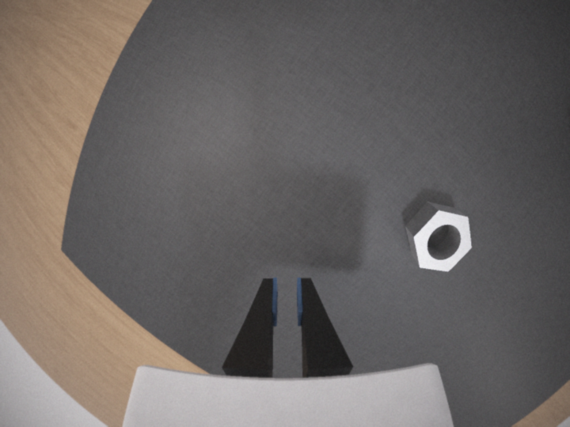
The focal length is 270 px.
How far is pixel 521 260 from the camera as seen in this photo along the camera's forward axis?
0.158 metres

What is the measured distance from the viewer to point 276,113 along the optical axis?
0.517 ft

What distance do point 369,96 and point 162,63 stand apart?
0.471 feet

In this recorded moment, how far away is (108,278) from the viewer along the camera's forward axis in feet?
0.745

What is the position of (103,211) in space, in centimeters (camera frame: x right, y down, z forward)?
(-16.4, -0.2, 20.2)

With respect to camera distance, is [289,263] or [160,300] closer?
[289,263]

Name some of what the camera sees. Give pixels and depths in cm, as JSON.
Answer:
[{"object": "nut", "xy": [448, 247], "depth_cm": 15.6}]

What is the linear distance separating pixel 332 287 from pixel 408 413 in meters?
0.127

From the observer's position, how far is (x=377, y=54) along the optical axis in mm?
136

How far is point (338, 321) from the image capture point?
0.198 meters

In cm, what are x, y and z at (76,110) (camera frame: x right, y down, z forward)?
(-100.2, -49.6, 93.8)

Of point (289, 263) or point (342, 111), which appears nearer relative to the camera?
point (342, 111)

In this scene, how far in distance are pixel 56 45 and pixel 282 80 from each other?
162.3 cm

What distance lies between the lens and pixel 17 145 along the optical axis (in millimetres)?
1074

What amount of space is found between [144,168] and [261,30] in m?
0.130

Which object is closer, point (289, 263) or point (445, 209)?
point (445, 209)

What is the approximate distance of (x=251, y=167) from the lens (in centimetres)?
17.0

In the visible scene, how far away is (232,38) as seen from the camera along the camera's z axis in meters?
0.145
